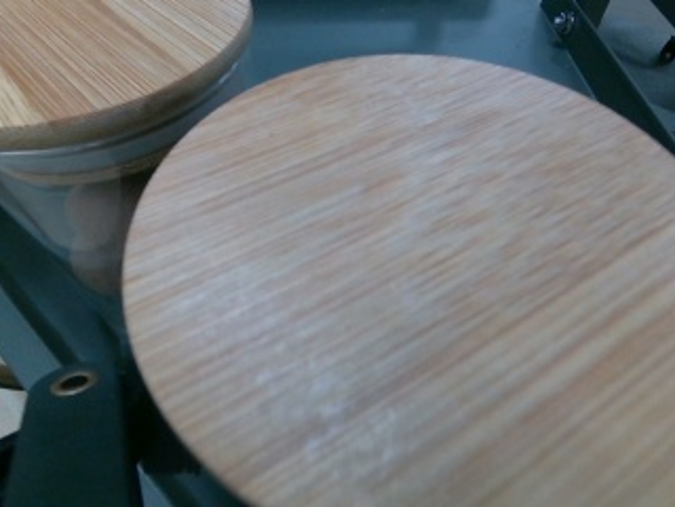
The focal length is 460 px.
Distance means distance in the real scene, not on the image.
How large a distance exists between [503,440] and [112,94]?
7.9 centimetres

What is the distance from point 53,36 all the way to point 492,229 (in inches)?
3.46

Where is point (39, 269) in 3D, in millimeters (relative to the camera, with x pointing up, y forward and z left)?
(-6, 162, 104)

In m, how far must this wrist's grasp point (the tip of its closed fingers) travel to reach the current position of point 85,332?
0.098

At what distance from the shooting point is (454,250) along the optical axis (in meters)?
0.065

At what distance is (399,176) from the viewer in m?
0.072

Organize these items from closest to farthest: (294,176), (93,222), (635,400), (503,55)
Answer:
(635,400)
(294,176)
(93,222)
(503,55)

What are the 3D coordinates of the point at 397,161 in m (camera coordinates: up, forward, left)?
(0.015, 0.074, -0.010)

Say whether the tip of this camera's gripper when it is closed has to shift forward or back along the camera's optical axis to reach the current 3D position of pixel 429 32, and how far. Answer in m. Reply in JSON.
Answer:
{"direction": "forward", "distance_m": 0.126}

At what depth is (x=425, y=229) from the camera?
6.7 centimetres

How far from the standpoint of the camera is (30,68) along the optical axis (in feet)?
0.271

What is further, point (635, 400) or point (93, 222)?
point (93, 222)

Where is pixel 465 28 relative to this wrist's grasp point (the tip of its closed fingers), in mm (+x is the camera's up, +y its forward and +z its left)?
(125, 127, -55)

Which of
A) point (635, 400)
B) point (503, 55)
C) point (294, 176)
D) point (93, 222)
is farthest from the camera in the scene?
point (503, 55)

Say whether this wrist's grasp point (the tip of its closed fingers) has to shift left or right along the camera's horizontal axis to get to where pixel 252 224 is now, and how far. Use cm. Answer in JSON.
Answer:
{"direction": "left", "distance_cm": 2.5}

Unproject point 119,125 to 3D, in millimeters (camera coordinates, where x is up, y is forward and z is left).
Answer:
(21, 78, 37)

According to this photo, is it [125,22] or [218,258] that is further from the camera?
[125,22]

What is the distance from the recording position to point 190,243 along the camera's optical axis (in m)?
0.066

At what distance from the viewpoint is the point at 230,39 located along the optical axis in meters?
0.086

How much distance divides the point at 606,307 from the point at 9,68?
105 mm

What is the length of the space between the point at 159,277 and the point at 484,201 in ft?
0.159

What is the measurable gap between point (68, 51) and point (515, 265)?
8.7 centimetres

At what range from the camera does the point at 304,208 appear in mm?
69

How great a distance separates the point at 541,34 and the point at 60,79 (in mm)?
231

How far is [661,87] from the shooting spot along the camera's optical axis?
141.5cm

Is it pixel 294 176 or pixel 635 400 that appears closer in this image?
pixel 635 400

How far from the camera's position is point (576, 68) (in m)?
0.216
